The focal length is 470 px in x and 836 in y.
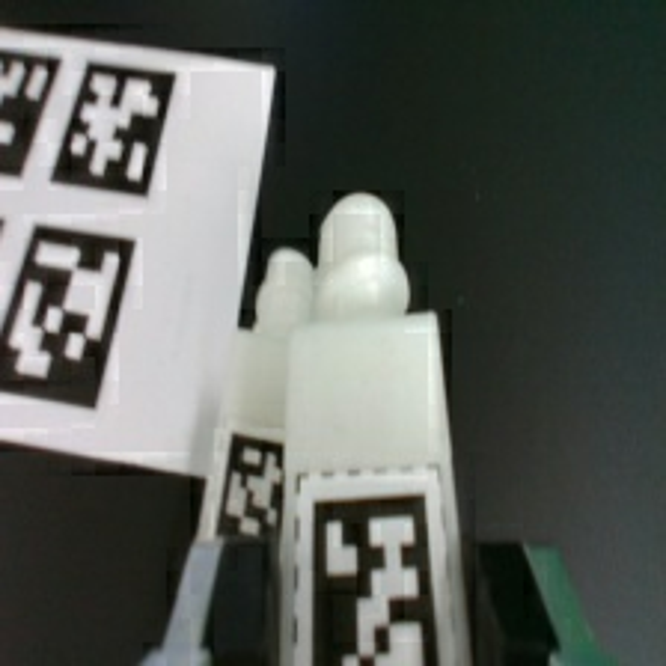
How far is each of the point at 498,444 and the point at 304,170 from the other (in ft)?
0.362

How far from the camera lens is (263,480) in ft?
0.477

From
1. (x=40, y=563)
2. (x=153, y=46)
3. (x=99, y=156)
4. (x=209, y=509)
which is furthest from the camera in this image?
(x=153, y=46)

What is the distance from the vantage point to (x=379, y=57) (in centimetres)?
24.7

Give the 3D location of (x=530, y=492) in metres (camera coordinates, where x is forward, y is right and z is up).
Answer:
(0.177, 0.072, -0.035)

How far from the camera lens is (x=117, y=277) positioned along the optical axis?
0.202 m

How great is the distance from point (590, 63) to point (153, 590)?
0.824 feet

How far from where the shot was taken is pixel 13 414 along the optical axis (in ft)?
0.596

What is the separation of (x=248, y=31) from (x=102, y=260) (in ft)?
0.334

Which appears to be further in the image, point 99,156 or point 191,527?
point 99,156

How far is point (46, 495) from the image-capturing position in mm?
173

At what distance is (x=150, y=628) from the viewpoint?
0.524 feet

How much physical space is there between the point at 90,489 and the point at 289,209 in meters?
0.103

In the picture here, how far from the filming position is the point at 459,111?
0.236 m

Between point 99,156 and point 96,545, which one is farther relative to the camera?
point 99,156

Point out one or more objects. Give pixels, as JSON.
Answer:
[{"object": "white table leg", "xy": [364, 417]}]

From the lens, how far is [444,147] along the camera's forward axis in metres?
0.229

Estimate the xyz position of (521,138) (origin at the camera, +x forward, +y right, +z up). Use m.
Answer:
(0.232, 0.090, 0.052)
